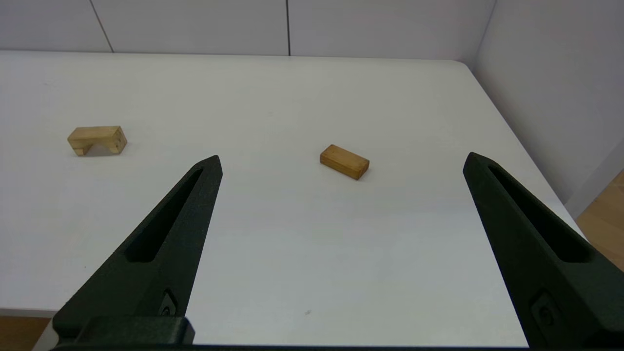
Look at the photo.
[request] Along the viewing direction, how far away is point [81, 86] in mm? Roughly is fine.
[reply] Its depth is about 581 mm.
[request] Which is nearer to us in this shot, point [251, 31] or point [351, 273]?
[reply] Point [351, 273] is nearer the lens.
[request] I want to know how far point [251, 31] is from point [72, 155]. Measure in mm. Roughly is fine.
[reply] 398 mm or so.
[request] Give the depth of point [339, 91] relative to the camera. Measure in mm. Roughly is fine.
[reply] Close to 564 mm.
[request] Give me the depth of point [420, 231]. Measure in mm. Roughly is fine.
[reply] That's 342 mm.
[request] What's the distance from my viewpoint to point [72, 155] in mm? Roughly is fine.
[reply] 434 mm.
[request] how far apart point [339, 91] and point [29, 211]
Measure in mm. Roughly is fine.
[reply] approx 468 mm
